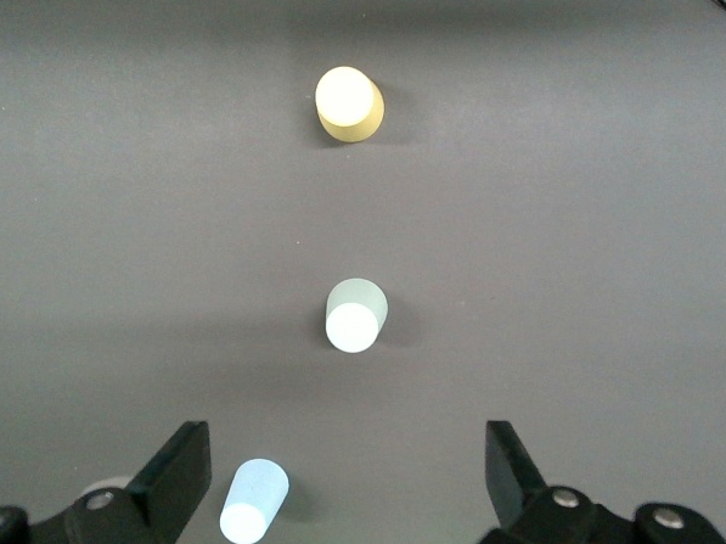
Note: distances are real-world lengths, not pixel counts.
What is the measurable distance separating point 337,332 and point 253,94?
0.293m

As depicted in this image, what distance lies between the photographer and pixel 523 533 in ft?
0.299

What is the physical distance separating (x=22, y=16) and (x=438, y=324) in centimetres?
60.8

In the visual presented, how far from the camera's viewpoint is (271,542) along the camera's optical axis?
2.175 ft

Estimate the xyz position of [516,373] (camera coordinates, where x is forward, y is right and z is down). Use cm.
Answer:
(59.4, 19.5, 12.8)

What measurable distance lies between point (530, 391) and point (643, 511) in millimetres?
535

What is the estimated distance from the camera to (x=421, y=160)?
1.806 ft

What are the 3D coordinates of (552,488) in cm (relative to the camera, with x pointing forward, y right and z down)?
(10.8, 4.4, 5.1)

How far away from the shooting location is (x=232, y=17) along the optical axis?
532 mm

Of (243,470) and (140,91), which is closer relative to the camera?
(140,91)

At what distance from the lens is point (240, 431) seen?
632 millimetres

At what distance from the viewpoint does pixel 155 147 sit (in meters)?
0.565

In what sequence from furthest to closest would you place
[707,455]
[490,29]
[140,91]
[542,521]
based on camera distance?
[707,455], [140,91], [490,29], [542,521]

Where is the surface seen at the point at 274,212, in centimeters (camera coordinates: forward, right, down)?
(57.2, -10.7, -7.2)

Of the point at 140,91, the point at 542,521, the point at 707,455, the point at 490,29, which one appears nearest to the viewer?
the point at 542,521

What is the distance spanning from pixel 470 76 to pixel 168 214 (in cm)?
39.4

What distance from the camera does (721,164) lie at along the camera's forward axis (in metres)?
0.533

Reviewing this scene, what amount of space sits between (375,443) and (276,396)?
0.145m

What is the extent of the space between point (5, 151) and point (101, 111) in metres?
0.135

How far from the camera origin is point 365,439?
624 millimetres

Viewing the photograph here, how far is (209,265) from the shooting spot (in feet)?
1.934

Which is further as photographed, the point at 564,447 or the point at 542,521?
the point at 564,447

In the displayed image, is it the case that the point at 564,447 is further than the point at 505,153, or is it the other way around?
the point at 564,447
